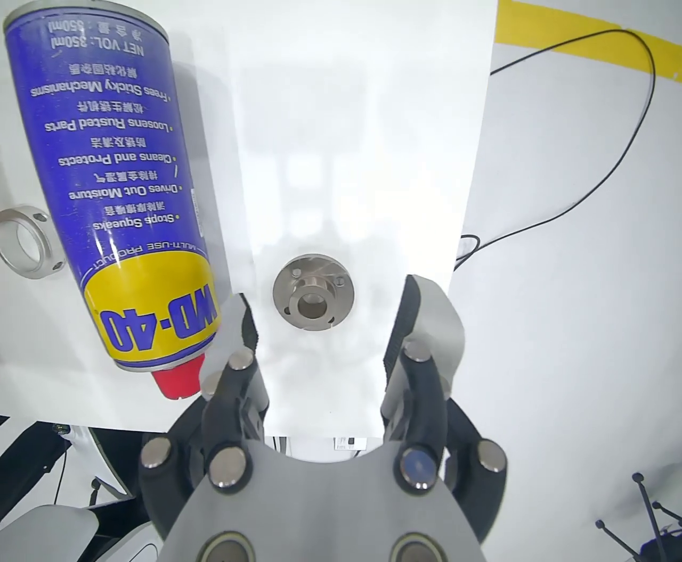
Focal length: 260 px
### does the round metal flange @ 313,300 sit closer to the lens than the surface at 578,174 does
Yes

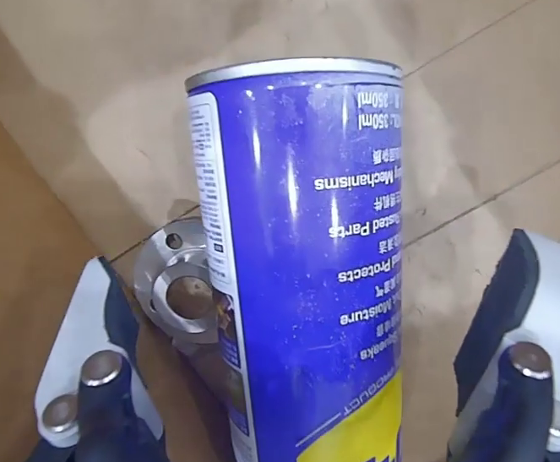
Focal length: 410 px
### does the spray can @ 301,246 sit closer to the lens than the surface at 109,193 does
Yes

